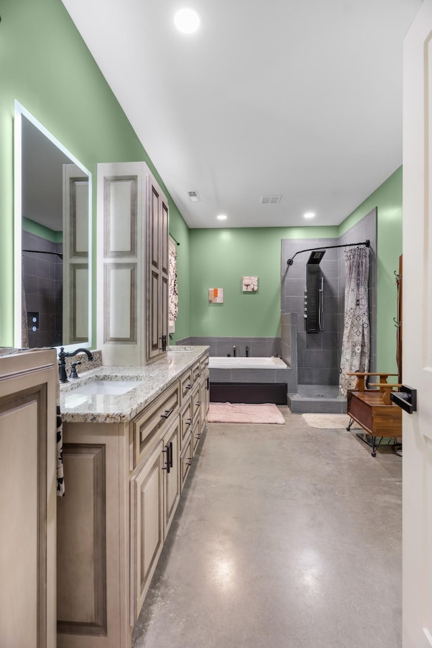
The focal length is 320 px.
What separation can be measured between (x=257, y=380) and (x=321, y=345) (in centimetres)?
157

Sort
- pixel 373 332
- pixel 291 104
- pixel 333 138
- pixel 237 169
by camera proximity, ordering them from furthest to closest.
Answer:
1. pixel 373 332
2. pixel 237 169
3. pixel 333 138
4. pixel 291 104

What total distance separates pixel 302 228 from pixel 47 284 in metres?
4.95

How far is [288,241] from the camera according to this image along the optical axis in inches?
223

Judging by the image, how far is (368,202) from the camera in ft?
14.2

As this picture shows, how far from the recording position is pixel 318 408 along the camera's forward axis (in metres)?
4.27

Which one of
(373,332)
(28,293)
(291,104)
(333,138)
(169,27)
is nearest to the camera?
(28,293)

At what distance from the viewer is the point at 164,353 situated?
9.24ft

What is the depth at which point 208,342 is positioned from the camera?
19.0ft

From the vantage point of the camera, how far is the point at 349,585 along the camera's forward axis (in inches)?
59.0

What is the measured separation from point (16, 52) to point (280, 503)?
2.87 m

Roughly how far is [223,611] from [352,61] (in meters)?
3.17

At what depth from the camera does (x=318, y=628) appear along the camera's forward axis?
4.21 feet

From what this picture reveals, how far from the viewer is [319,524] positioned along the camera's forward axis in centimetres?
196

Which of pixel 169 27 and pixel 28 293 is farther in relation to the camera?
pixel 169 27

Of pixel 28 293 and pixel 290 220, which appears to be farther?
pixel 290 220

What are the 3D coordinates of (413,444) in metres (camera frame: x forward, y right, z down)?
(1.02, 0.64, 0.39)

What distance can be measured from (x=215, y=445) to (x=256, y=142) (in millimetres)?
2982

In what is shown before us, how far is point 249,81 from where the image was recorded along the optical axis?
2.28m

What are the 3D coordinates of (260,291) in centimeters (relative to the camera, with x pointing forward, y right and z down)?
(573, 81, -58)

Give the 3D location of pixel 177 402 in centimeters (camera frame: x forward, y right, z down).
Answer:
(190, -23, 47)

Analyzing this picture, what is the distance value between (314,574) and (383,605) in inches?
12.0

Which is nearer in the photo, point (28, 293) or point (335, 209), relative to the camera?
point (28, 293)
